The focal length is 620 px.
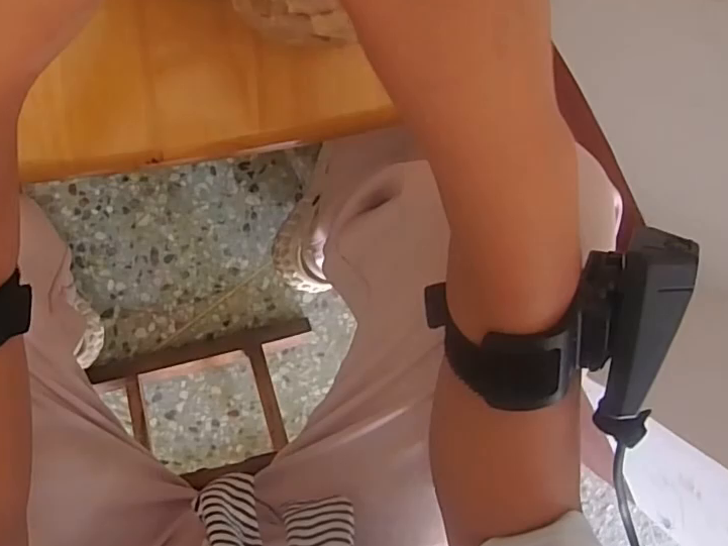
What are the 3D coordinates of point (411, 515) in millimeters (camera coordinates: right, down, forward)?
(36, 149, 368)

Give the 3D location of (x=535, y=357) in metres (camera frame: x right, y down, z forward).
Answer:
(0.063, 0.030, 0.218)

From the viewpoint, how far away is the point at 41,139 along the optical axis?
1.015 feet

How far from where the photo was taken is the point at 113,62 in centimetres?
31.2

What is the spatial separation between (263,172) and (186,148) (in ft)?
1.49

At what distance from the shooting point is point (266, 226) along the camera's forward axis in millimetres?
798

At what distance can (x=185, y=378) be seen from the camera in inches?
31.89

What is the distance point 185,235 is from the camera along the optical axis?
77.1 centimetres

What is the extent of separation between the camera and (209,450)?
849mm

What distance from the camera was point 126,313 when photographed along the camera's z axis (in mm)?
768

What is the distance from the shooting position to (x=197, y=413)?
0.83 meters

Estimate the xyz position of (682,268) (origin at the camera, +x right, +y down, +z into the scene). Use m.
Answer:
(0.120, 0.001, 0.210)

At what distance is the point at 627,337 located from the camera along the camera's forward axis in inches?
8.76
